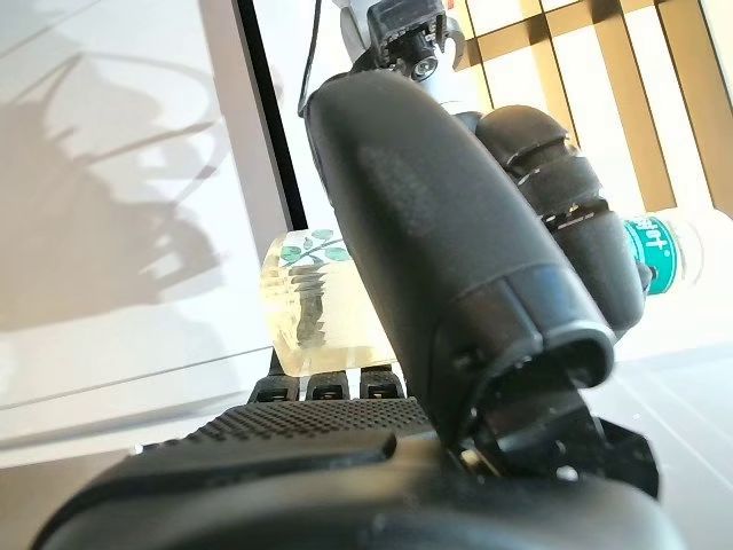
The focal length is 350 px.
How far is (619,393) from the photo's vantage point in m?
0.30

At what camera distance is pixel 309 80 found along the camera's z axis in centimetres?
33.4

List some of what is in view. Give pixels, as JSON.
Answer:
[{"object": "bottle", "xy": [306, 312]}]

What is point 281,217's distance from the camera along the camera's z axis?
36.9cm

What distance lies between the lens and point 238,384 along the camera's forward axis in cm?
40.6

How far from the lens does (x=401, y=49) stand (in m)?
0.17
